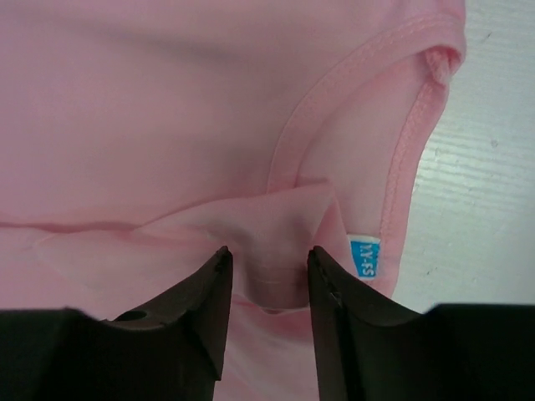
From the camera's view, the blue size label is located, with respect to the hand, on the right.
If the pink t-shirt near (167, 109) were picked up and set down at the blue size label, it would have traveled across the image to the right.
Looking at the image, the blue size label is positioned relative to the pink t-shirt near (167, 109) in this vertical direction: down.
